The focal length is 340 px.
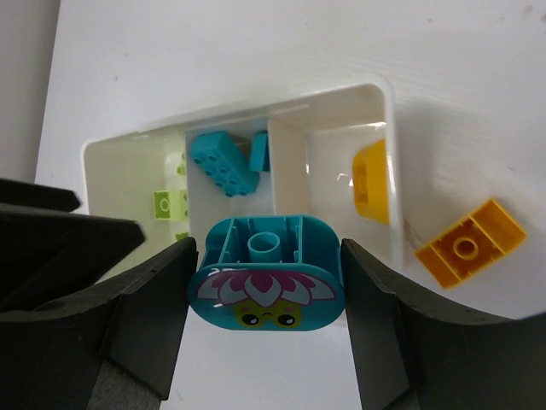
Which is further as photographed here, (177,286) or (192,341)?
(192,341)

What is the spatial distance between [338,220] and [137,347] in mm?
219

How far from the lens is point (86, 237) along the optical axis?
0.158m

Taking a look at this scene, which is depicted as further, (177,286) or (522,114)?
(522,114)

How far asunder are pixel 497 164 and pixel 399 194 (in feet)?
0.343

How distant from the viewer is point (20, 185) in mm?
204

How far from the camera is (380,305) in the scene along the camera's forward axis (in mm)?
86

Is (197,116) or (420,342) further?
(197,116)

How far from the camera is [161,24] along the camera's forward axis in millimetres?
378

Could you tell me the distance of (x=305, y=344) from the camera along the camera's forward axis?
0.315 metres

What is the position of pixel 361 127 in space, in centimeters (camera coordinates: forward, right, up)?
(27.3, 6.6, 6.1)

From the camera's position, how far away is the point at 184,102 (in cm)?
36.8

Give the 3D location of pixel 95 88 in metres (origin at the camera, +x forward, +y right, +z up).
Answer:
(0.444, -0.248, 0.153)

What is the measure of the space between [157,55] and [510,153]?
0.366 metres

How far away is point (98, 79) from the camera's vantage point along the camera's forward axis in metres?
0.440

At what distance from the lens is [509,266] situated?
0.762 feet

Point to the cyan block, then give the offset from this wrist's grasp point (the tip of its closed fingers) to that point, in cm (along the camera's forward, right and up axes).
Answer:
(266, 286), offset (-2.8, 0.1, -1.1)

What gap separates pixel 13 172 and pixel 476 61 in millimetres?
638
